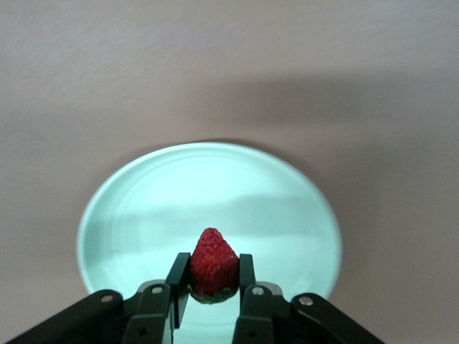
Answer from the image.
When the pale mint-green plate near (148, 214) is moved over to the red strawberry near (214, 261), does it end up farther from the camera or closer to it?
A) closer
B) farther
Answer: A) closer
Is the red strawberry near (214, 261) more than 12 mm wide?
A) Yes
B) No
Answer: A) Yes
